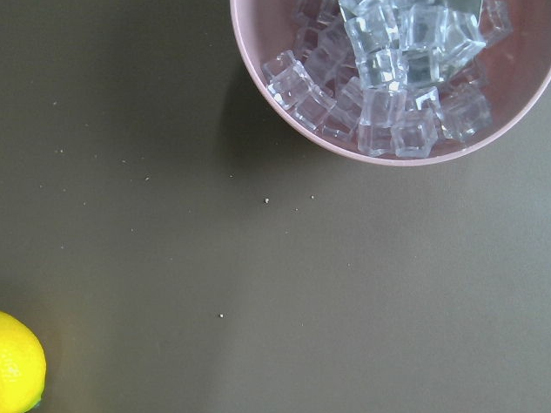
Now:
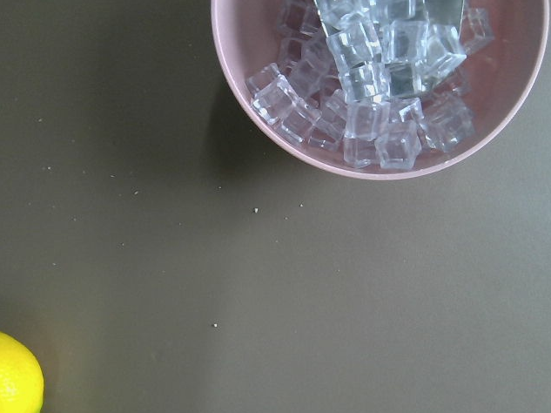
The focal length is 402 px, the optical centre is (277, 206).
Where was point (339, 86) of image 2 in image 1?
[355, 74]
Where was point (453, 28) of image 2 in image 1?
[472, 16]
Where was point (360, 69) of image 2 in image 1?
[378, 55]
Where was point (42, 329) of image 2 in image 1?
[47, 313]
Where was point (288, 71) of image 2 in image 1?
[304, 59]
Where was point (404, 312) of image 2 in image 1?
[414, 309]
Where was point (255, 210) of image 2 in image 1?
[266, 200]
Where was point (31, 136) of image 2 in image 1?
[45, 119]
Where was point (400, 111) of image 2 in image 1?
[417, 100]
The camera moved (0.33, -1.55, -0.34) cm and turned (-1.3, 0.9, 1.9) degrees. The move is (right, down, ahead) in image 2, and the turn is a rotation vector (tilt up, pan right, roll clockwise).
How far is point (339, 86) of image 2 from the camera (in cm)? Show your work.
Same point in image 1: (355, 74)
Lens distortion: small
Without the rotation = (355, 74) rotated by (1.3, -0.9, -1.9) degrees = (344, 62)
Disparity in y = 62 − 86 = -24 px
Pixels from centre = 62 − 206 = -144 px
Depth = (focal length × move down − pixels from centre × move ahead) ÷ disparity = (402 × (-1.55) − (-144) × (-0.34)) ÷ (-24) = (-623.1 − 48.96) ÷ (-24) = -672.06 ÷ (-24) = 28.0 cm
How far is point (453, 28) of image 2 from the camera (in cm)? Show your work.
Same point in image 1: (472, 16)
Lens distortion: small
Without the rotation = (472, 16) rotated by (1.3, -0.9, -1.9) degrees = (460, 0)
Disparity in y = 0 − 28 = -28 px
Pixels from centre = 0 − 206 = -206 px
Depth = (focal length × move down − pixels from centre × move ahead) ÷ disparity = (402 × (-1.55) − (-206) × (-0.34)) ÷ (-28) = (-623.1 − 70.04) ÷ (-28) = -693.14 ÷ (-28) = 24.8 cm
